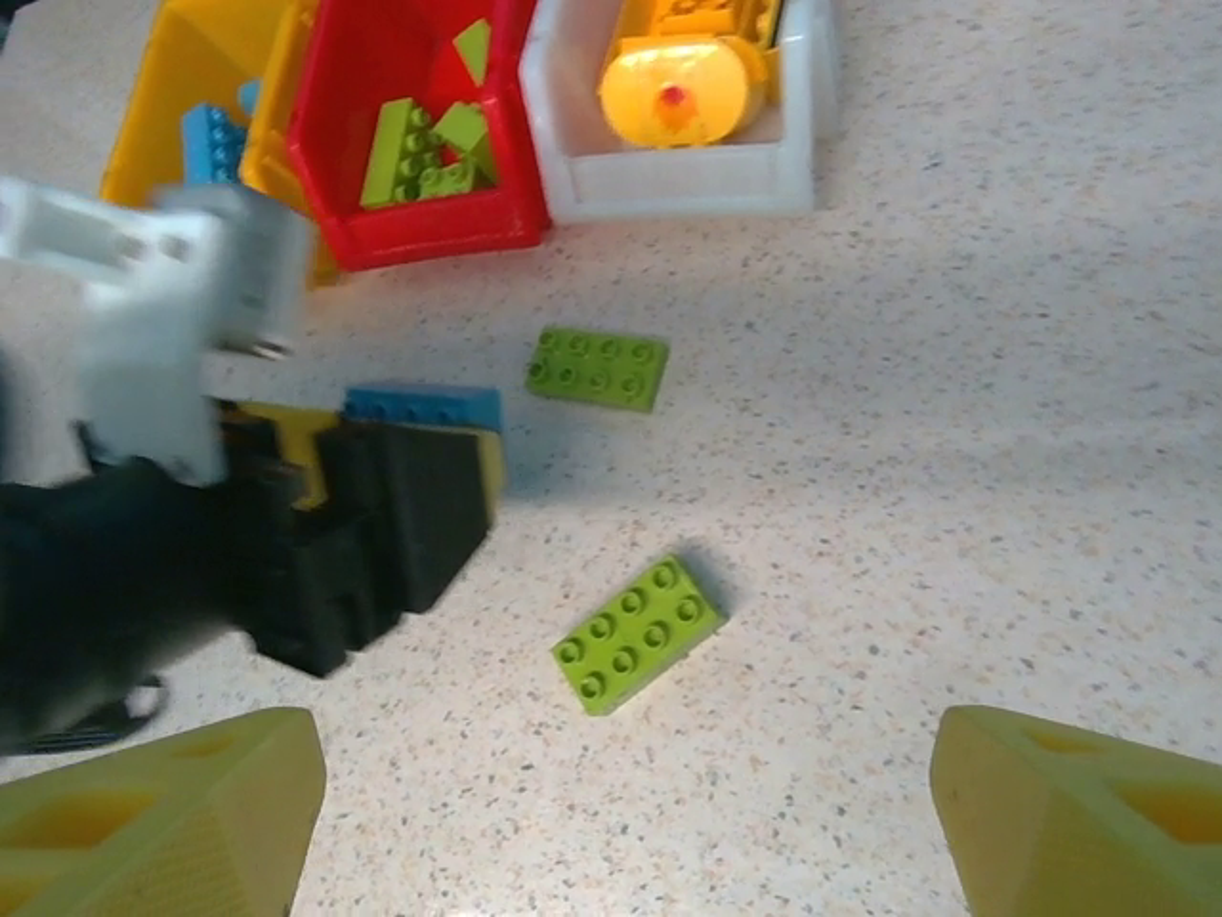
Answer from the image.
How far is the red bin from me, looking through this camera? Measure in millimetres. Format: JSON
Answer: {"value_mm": 406}
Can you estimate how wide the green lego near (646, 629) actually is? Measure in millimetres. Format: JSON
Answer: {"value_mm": 33}
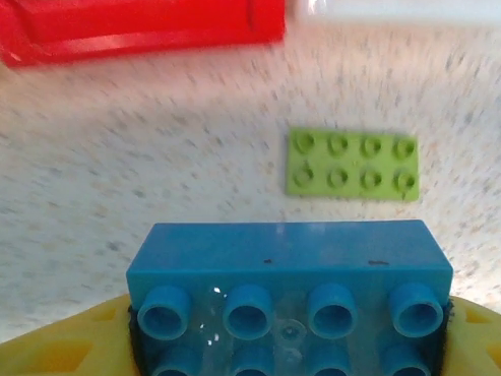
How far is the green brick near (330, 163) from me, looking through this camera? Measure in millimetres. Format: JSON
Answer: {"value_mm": 188}
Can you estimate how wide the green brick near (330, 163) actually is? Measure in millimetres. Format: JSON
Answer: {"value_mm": 32}
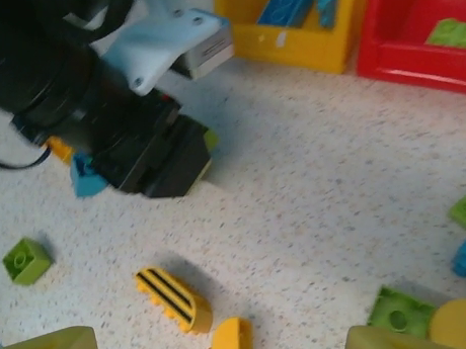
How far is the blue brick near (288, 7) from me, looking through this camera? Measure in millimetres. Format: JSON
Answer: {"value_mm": 354}
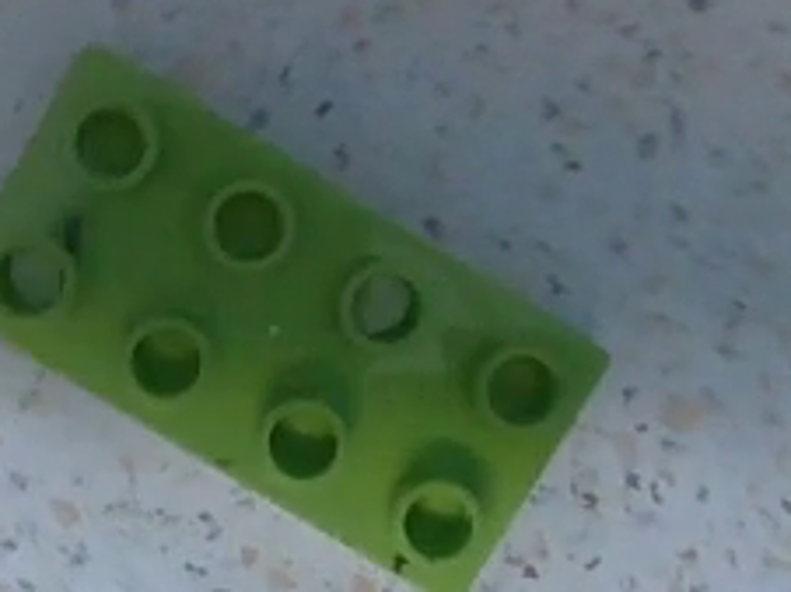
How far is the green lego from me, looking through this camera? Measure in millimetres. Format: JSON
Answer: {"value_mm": 142}
